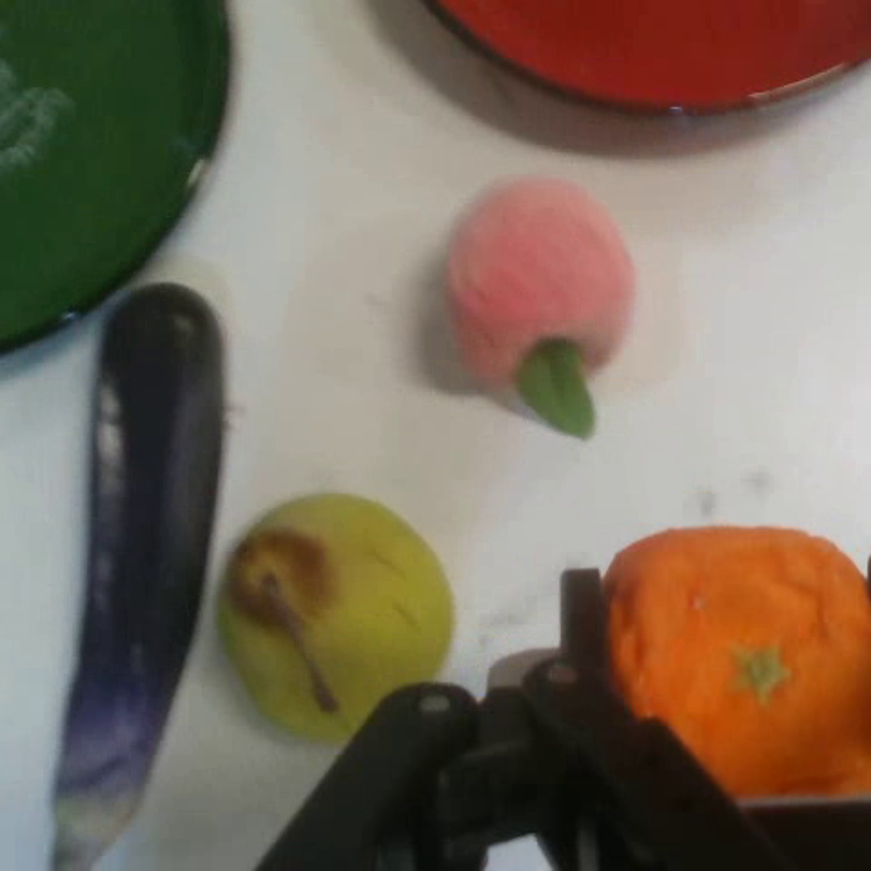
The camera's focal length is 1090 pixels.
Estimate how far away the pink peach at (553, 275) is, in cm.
37.5
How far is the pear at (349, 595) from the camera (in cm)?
33.2
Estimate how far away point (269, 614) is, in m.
0.324
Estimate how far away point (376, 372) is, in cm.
40.4
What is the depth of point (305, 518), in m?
0.337
